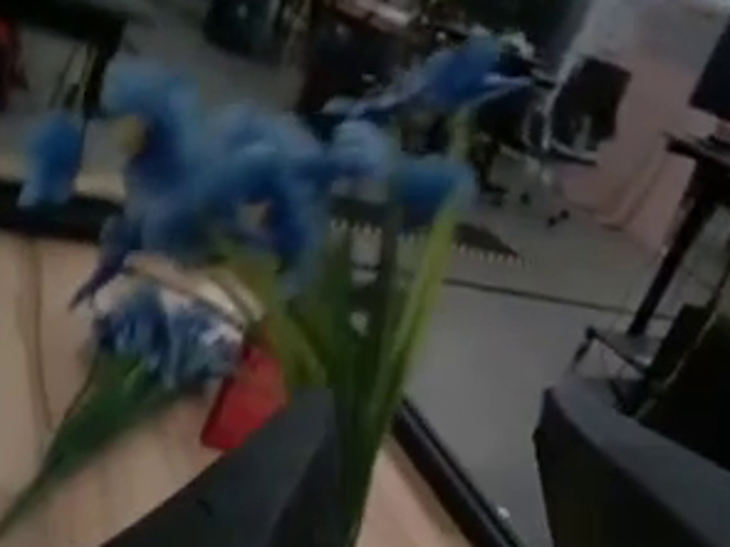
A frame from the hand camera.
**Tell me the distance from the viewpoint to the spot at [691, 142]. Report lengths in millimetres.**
Roughly 2844mm

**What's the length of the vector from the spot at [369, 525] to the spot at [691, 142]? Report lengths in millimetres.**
Roughly 2699mm

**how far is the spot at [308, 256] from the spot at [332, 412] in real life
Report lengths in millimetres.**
Roughly 112mm

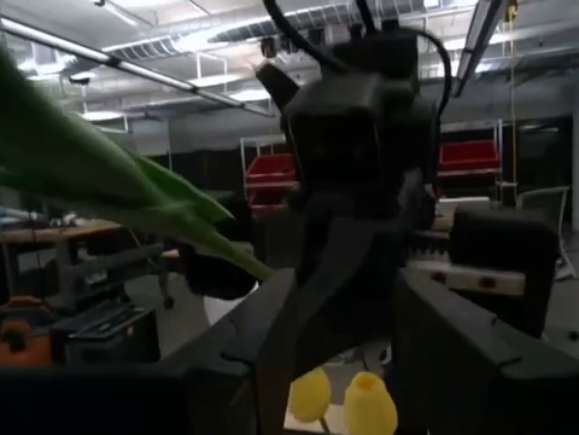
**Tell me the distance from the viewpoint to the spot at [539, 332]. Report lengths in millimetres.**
Roughly 149mm

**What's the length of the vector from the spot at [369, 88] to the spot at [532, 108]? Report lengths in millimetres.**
Roughly 5632mm

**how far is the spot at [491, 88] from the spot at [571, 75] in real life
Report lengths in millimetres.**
Roughly 1098mm

